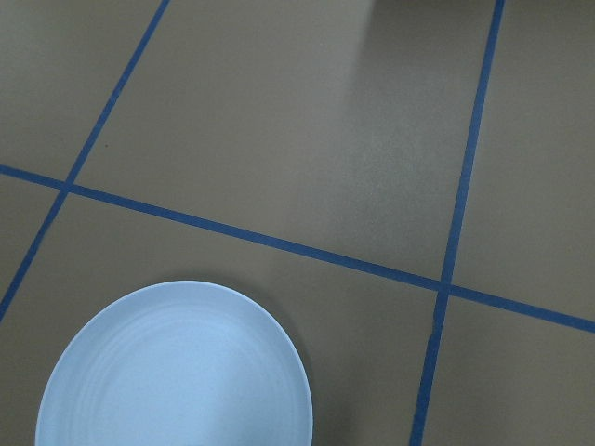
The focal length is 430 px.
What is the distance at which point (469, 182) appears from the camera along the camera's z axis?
1.430ft

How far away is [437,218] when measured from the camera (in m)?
0.425

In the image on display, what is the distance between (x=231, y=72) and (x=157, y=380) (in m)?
0.341

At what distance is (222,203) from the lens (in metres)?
0.446

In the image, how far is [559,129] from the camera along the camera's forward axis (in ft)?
1.478

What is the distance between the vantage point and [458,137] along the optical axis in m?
0.454

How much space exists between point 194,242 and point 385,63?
29.4 cm

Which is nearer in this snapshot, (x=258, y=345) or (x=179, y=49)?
(x=258, y=345)

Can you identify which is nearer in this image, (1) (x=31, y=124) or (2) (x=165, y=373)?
(2) (x=165, y=373)

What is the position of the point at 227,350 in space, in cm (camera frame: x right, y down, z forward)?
(-6.5, 11.8, 39.1)

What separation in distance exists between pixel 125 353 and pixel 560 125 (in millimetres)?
490

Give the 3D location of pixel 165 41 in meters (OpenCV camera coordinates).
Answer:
(-0.163, -0.220, 0.524)

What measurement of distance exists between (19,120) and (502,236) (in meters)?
0.545

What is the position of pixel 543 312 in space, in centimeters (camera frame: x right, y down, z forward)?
(22.3, 8.3, 39.0)

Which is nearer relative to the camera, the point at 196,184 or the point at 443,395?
the point at 443,395

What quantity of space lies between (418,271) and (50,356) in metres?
0.355

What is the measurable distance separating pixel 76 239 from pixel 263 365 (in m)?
0.233

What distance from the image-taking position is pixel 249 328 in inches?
15.31

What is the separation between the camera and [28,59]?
530 millimetres

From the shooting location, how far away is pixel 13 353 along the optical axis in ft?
1.327

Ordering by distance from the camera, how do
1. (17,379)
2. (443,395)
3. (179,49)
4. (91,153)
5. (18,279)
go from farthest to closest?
1. (179,49)
2. (91,153)
3. (18,279)
4. (17,379)
5. (443,395)

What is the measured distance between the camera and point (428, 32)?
1.655 feet

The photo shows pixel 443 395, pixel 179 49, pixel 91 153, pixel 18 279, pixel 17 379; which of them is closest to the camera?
pixel 443 395
